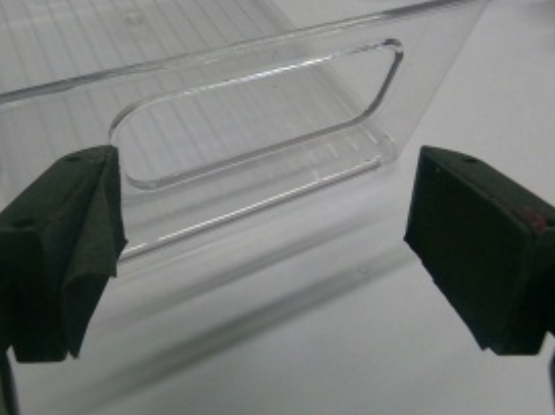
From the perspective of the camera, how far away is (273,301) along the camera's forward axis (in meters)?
0.154

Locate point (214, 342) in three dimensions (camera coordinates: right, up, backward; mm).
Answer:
(-21, -44, -142)

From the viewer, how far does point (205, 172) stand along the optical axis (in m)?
0.177

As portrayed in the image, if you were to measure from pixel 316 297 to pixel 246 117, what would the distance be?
8.6 centimetres

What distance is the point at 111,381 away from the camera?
0.131 meters

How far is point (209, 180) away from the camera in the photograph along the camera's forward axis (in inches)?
6.90

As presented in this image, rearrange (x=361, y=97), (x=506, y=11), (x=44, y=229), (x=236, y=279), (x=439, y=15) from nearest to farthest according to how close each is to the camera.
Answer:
(x=44, y=229)
(x=439, y=15)
(x=236, y=279)
(x=361, y=97)
(x=506, y=11)

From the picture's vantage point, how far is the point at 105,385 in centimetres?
13.0

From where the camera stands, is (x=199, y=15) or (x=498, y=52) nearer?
(x=199, y=15)

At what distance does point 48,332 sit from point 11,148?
1.61 inches

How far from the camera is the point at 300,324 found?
0.494ft

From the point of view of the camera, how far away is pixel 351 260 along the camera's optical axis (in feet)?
0.550

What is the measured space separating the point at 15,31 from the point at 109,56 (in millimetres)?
49

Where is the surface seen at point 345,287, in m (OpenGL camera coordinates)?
(0.024, -0.029, -0.161)

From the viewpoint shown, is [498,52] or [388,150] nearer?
[388,150]

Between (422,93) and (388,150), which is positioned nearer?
(422,93)

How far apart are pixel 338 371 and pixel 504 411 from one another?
0.054 meters

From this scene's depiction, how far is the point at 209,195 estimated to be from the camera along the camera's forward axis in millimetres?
172

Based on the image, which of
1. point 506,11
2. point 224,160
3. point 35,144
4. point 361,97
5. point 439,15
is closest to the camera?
point 35,144

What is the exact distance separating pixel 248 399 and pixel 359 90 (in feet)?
0.498

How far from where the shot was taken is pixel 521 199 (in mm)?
85

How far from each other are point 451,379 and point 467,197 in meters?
0.085

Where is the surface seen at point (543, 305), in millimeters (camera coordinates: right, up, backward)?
(46, -17, -81)
